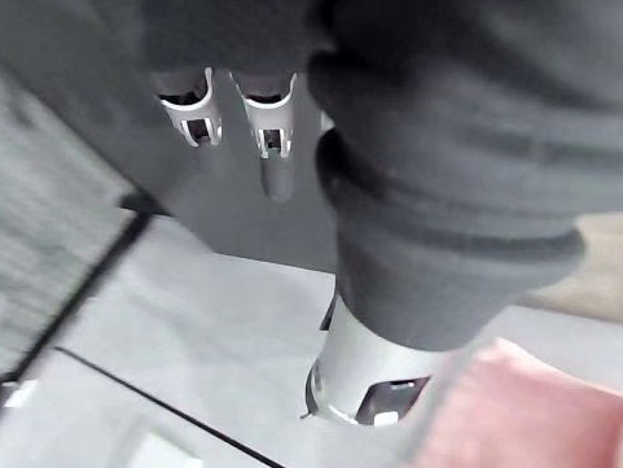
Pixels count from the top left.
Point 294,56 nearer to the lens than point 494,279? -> No.
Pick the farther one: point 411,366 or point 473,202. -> Point 411,366.
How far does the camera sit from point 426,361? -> 8.9 cm.
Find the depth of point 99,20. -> 22.8 cm.
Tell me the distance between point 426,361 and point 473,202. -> 4.9 cm.
